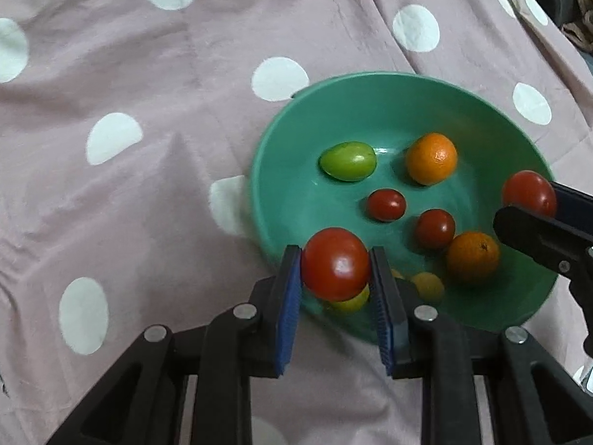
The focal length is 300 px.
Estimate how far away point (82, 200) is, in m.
0.203
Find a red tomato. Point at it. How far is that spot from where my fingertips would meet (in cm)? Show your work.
Where the fingertips would meet: pixel (337, 257), depth ≈ 13.1 cm
Red tomato: pixel (333, 261), depth ≈ 10.3 cm
Forward = object depth - fingertip depth = 10.3 - 13.1 = -2.8 cm
Right of the fingertips ≈ -0.1 cm
Down from the fingertips ≈ -0.6 cm
Straight-line distance = sqrt(forward^2 + right^2 + down^2) = sqrt((-2.8)^2 + (-0.1)^2 + (-0.6)^2) = 2.9 cm
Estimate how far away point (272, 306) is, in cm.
7.9
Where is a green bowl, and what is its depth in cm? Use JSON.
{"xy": [385, 110], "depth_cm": 24.9}
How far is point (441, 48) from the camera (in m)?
0.356
